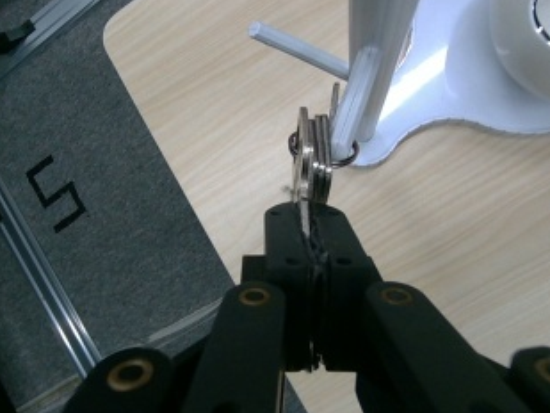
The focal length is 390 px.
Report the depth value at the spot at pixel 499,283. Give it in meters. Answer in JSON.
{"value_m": 0.298}
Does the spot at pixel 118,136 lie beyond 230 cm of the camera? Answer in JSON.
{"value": false}
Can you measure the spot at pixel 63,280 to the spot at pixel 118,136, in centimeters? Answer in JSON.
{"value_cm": 42.3}
